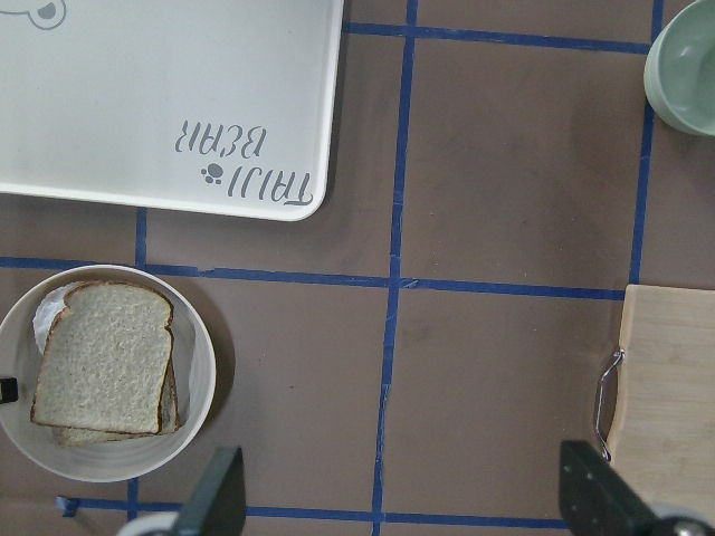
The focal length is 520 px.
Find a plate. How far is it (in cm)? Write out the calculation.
Pixel: (117, 460)
Edge pixels: (107, 265), (107, 481)
Span in pixels = 481 - 265 = 216 px
True span ≈ 20.5 cm
Distance = focal length · true span / span in pixels = 520 · 20.5 / 216 = 49.4 cm
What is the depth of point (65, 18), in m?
0.48
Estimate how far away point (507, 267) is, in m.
0.51
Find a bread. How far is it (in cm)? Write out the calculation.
Pixel: (105, 367)
Edge pixels: (94, 429), (116, 282)
Span in pixels = √((116 - 94)² + (429 - 282)²) = 149 px
True span ≈ 13.6 cm
Distance = focal length · true span / span in pixels = 520 · 13.6 / 149 = 47.5 cm
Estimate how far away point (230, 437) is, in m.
0.51
